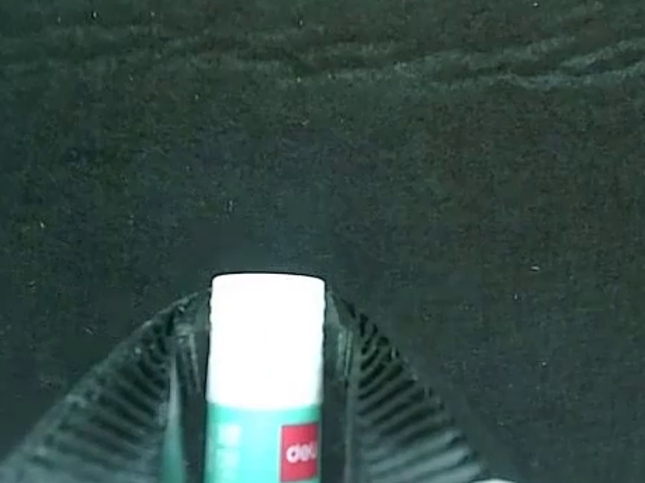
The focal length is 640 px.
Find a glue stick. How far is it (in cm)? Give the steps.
Position in the image: (264, 369)
Edge pixels: (209, 416), (320, 419)
Size in pixels = √((320 − 209)² + (419 − 416)²) = 111 px
Real size ≈ 2.0 cm
Distance = focal length × real size ÷ size in pixels = 640 × 2.0 ÷ 111 = 11.5 cm
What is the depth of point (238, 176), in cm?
20.9
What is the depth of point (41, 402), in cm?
22.1
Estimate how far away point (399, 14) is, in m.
0.200
